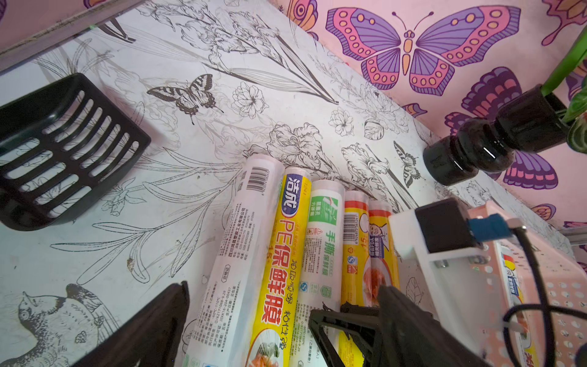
the camera and pixel (x=55, y=343) less than 6.7 centimetres apart?

no

the camera and pixel (x=46, y=153) less than 10 centimetres apart?

no

the camera and pixel (x=399, y=321) less than 18 centimetres apart?

yes

the camera and pixel (x=252, y=334) less than 37 centimetres apart?

yes

the camera and pixel (x=270, y=356) less than 30 centimetres apart?

yes

the camera and pixel (x=98, y=100) less than 29 centimetres apart?

yes

Can you tell how far pixel (x=301, y=149) is from the camera?

Looks like 32.1 centimetres.

